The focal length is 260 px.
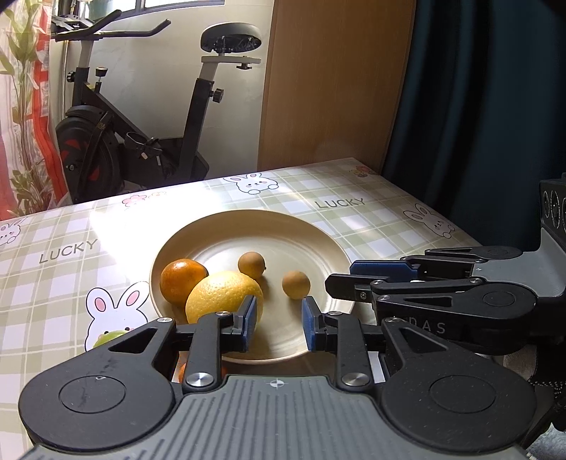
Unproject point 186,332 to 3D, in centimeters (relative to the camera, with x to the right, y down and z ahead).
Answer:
(-3.4, 3.5, 9.0)

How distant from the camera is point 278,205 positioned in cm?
38.4

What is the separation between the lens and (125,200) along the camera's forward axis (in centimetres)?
36.6

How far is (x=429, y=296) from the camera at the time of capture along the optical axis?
0.125 m

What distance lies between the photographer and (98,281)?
9.21 inches

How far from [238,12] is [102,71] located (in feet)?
1.990

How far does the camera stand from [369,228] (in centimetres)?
36.0

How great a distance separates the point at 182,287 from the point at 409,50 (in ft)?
2.100

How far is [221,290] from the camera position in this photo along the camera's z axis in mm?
178

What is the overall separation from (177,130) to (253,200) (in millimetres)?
1017

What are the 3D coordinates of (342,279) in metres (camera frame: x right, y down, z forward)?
(0.047, 0.029, 0.185)

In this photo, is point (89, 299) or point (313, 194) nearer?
point (89, 299)

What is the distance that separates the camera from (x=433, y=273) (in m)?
0.178

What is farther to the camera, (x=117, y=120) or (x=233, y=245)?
(x=117, y=120)

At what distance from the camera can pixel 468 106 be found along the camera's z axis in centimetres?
36.8

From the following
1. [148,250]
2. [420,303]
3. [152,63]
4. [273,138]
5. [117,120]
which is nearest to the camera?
[420,303]

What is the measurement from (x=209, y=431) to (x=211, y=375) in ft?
0.066
